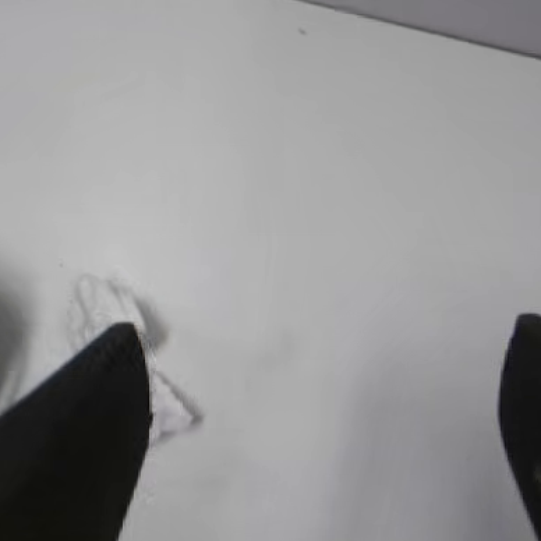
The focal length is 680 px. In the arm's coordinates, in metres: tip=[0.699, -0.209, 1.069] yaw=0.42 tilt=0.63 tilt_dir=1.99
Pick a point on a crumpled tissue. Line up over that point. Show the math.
Crumpled tissue: at (113, 308)
Where the gripper would land: (324, 376)
Gap right in the picture: about -0.112 m
Gap up in the picture: about 0.037 m
Picture right, in the arm's axes = (cos(yaw), sin(yaw)) = (cos(0.42), sin(0.42)) = (0.913, 0.408)
Picture up, in the arm's axes = (-sin(yaw), cos(yaw)) = (-0.408, 0.913)
Move = gap right * picture right + gap up * picture up = -0.112 * (0.913, 0.408) + 0.037 * (-0.408, 0.913) = (-0.117, -0.012) m
New position = tip + move = (0.699, -0.209) + (-0.117, -0.012) = (0.582, -0.221) m
Length of the move = sqrt((-0.117)^2 + (-0.012)^2) = 0.118 m
Lined up to begin with (within 0.02 m)? 0.118 >= 0.02, so no
